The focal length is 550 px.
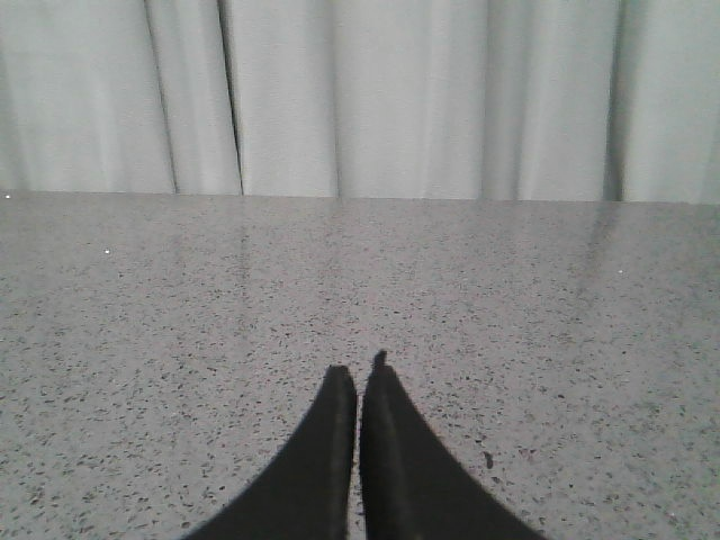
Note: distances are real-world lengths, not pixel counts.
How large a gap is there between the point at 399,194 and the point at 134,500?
460 mm

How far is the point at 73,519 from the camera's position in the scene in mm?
208

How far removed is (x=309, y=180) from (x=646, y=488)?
46.0 centimetres

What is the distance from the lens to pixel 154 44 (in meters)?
0.584

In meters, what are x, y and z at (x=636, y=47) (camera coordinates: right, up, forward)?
(0.283, 0.206, 0.577)

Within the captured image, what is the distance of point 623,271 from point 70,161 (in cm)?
57.4

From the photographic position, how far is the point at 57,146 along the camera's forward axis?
2.039 feet

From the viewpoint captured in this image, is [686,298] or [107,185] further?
[107,185]

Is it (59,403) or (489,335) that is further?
(489,335)

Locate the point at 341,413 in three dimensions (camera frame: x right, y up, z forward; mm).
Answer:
(-3, -27, 91)

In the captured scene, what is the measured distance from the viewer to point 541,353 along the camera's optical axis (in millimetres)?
317

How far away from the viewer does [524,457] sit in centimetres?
23.8

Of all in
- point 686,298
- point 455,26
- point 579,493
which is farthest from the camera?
point 455,26

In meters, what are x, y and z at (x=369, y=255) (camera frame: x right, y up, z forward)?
(0.007, -0.007, 0.455)

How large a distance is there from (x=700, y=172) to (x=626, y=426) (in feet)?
1.471

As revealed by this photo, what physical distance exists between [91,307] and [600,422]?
0.312 m

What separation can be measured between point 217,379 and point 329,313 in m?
0.092

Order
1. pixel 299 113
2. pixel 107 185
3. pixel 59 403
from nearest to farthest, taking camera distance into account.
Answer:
pixel 59 403 → pixel 299 113 → pixel 107 185

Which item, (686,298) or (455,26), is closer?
(686,298)

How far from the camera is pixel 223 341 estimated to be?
327 millimetres

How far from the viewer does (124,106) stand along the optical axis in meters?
0.593

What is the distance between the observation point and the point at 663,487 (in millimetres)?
223

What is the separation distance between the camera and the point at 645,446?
0.804 ft
